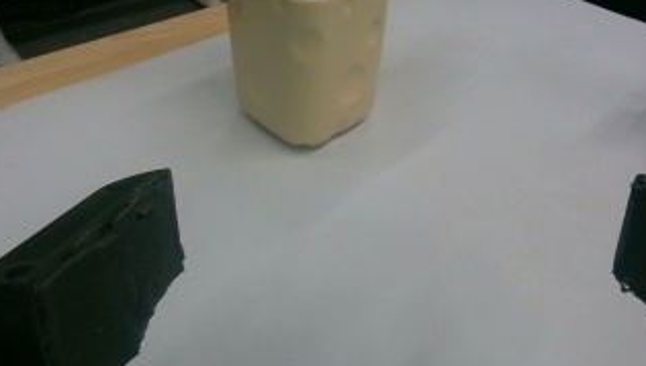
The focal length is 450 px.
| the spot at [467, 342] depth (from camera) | 222 millimetres |
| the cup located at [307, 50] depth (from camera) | 256 millimetres |
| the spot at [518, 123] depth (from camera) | 354 millimetres |
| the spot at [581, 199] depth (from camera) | 296 millimetres |
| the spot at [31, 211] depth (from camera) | 271 millimetres |
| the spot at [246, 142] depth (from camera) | 323 millimetres |
